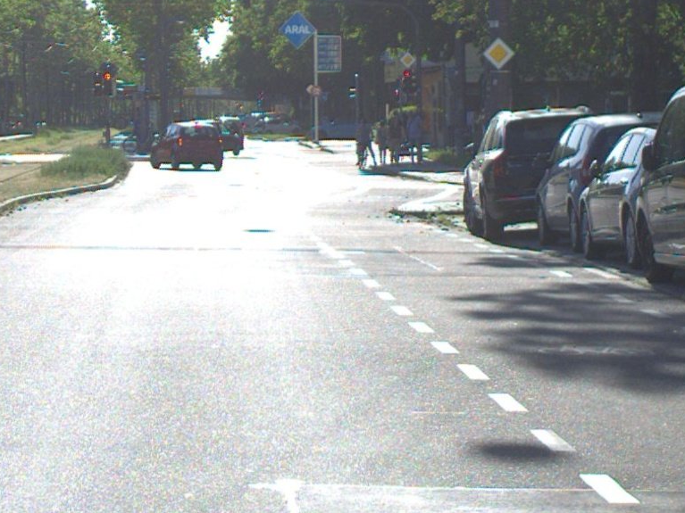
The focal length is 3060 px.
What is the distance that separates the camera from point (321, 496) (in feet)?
42.6

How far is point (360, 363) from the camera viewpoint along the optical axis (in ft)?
65.4

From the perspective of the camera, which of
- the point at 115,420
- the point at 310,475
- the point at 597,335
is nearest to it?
the point at 310,475

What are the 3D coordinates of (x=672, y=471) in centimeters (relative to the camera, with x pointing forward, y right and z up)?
(1440, 154, -100)

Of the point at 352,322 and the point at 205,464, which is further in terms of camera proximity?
the point at 352,322

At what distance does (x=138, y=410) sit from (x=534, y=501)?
4.07 m

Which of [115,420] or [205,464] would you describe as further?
[115,420]

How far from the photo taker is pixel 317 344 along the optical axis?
2148cm

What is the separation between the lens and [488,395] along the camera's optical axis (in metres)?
18.0

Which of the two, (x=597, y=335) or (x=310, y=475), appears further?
(x=597, y=335)

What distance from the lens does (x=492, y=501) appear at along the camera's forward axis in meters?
13.1

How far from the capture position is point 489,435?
15799mm

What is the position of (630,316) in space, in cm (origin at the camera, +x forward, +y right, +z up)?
(2512, 235, -48)

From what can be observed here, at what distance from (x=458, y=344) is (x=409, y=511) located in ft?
29.6

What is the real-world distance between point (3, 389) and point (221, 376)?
1660 millimetres

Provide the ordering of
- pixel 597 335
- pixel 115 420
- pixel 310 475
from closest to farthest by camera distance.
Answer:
pixel 310 475 → pixel 115 420 → pixel 597 335

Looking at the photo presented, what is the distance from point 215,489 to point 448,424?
3273 mm

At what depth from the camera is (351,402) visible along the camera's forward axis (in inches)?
681

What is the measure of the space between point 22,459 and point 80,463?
0.27m

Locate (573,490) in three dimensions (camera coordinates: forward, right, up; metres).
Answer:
(13.52, 1.01, -1.02)

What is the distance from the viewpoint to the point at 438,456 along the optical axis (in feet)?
48.4

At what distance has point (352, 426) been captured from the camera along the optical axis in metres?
16.1

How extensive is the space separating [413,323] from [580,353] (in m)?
3.27
